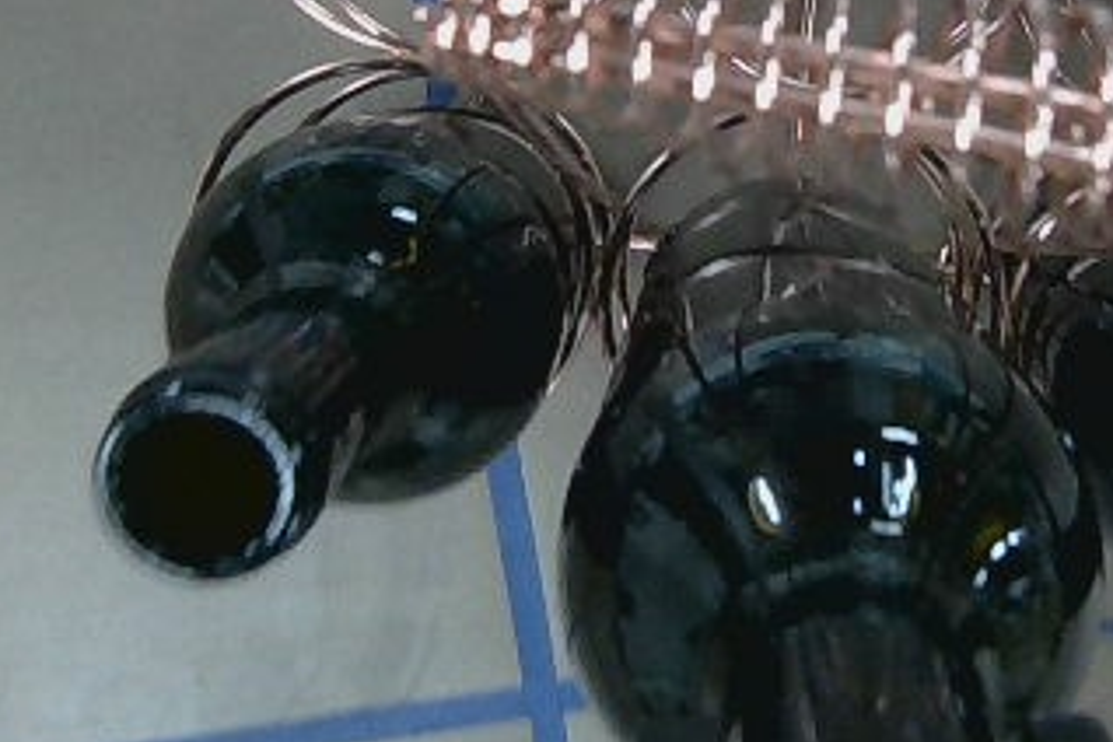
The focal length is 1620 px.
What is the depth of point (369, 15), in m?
0.444
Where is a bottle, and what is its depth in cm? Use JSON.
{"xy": [372, 278], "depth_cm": 25.7}
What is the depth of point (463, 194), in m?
0.280
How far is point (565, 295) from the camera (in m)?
0.300
